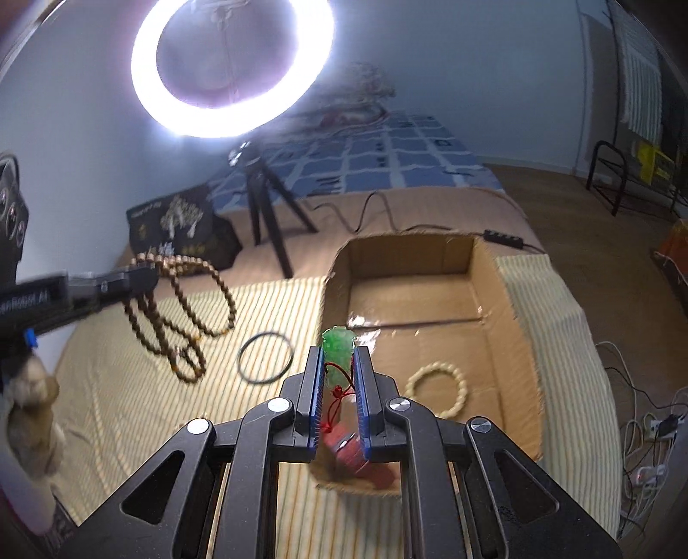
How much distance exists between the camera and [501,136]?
47.99 inches

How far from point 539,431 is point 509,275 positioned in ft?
0.749

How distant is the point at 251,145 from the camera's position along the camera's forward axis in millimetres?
308

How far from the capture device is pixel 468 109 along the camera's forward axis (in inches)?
45.39

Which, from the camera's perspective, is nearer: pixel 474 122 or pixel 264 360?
pixel 264 360

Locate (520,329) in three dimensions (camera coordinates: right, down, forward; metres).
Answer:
(0.158, 0.037, 0.187)

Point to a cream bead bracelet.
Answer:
[437, 387]

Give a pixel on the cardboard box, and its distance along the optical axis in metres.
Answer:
[495,275], 0.240 metres

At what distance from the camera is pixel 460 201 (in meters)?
0.462

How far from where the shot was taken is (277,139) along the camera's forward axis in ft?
3.249

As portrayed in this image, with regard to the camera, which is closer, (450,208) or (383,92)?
(450,208)

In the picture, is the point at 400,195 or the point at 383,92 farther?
the point at 383,92

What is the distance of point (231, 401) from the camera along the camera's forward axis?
25.3 centimetres

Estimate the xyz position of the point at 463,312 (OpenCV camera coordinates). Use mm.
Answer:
(143, 30, 277)

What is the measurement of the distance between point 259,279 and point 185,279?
0.535ft

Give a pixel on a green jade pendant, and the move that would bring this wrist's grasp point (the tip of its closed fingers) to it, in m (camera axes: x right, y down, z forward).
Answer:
[338, 348], offset (-0.001, -0.007, -0.008)

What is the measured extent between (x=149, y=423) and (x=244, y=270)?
0.928 ft

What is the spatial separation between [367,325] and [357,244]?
96mm

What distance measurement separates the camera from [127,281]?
4.58 inches

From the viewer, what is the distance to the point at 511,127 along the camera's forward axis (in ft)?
3.783
